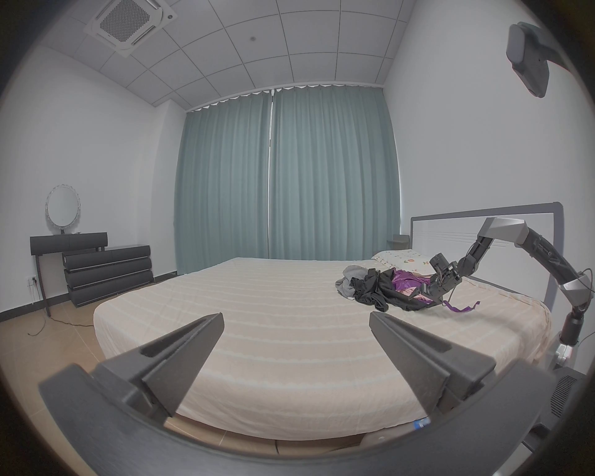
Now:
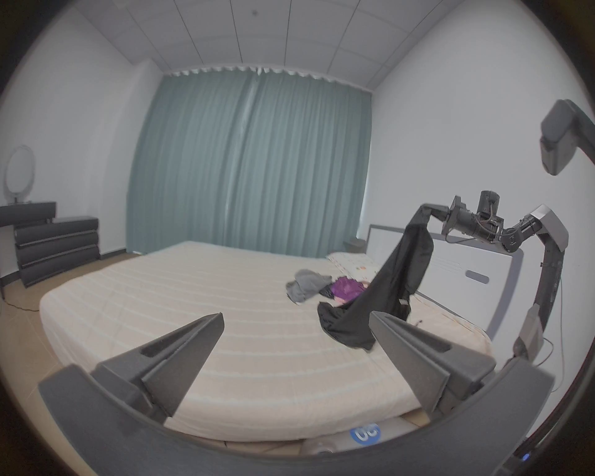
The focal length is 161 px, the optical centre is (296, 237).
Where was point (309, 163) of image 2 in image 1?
[339, 168]
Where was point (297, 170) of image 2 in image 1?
[330, 177]
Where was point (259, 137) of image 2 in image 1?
[288, 153]
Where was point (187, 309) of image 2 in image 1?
[242, 309]
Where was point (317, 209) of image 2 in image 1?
[355, 211]
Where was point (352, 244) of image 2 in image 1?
[396, 241]
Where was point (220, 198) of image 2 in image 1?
[261, 215]
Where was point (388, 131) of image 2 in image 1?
[408, 120]
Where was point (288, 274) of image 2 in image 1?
[336, 275]
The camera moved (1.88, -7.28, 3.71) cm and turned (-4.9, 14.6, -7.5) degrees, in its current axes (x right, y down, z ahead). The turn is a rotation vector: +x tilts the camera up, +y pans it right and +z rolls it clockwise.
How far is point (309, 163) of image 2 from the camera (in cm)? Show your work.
Match in image 1: (339, 168)
Lens distortion: small
Without the rotation = (339, 168) rotated by (4.9, -14.6, 7.5) degrees = (307, 158)
Parallax in y = 158 - 163 = -5 px, too small to triangulate
Estimated depth ≈ 183.6 cm
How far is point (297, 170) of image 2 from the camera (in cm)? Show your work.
Match in image 1: (330, 177)
Lens distortion: small
Without the rotation = (330, 177) rotated by (4.9, -14.6, 7.5) degrees = (297, 165)
Parallax in y = 165 - 170 = -5 px, too small to triangulate
Estimated depth ≈ 183.2 cm
